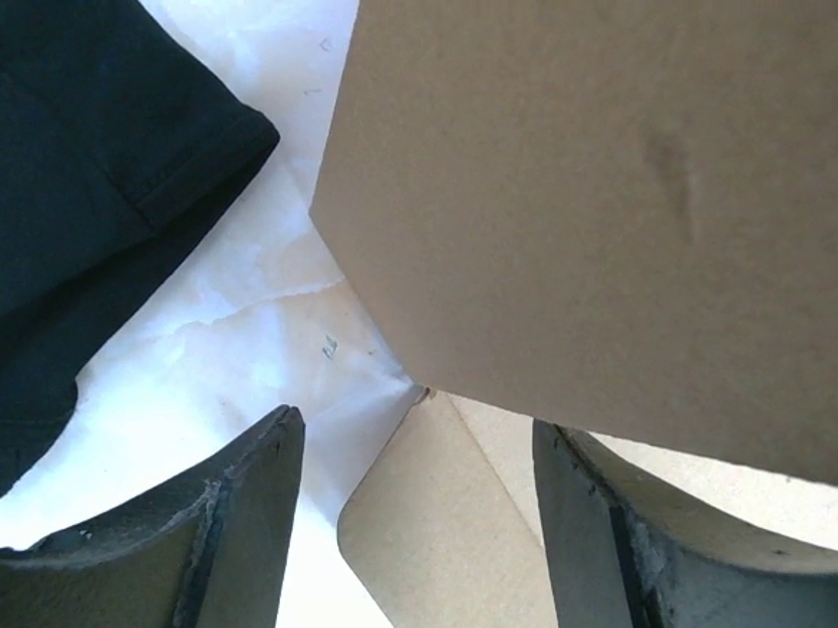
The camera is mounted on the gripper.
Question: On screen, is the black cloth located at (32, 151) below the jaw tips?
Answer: no

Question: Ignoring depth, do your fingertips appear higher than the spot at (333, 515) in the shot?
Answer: yes

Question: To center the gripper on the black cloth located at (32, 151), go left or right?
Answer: left

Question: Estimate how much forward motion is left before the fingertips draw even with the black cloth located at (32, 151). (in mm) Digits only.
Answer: 52

